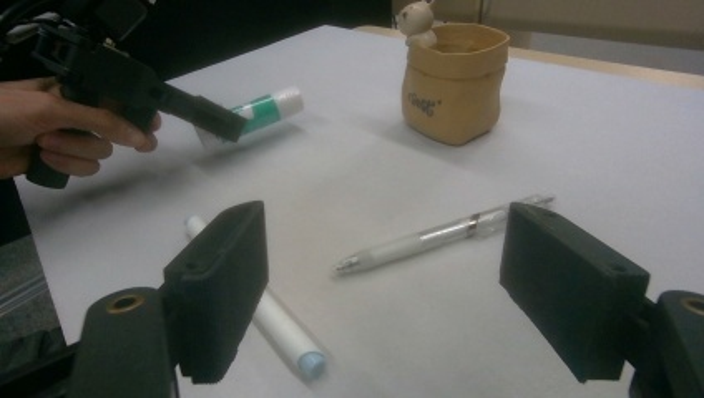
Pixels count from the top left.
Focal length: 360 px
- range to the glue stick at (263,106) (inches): 13
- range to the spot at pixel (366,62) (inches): 19
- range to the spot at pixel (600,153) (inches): 11
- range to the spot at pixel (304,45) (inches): 22
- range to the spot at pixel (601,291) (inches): 3
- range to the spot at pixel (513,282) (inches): 4
